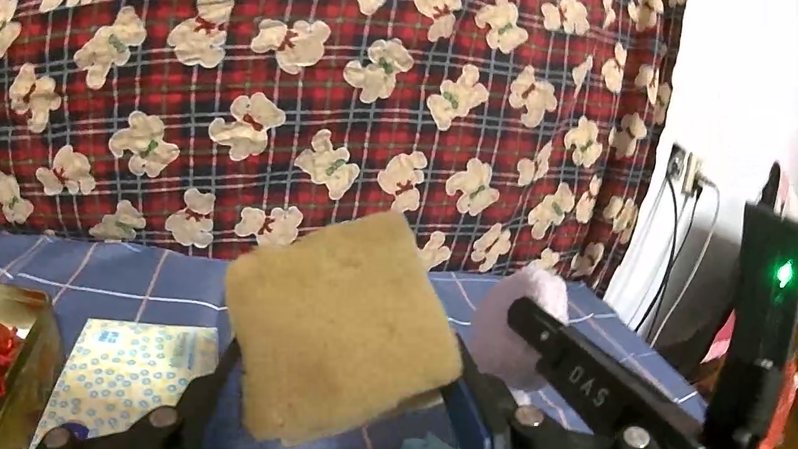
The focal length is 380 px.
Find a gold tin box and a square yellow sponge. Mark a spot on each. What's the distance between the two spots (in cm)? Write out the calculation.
Gold tin box: at (36, 380), depth ≈ 17.2 cm
Square yellow sponge: at (338, 318), depth ≈ 10.0 cm
Gap in the image plane ≈ 20.6 cm
Depth gap = 17.2 - 10.0 = 7.2 cm
Total distance = √(gap in the image plane² + depth gap²) = √(20.6² + 7.2²) = 21.8 cm
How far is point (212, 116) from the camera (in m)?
0.347
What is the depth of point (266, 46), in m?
0.326
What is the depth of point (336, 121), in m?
0.384
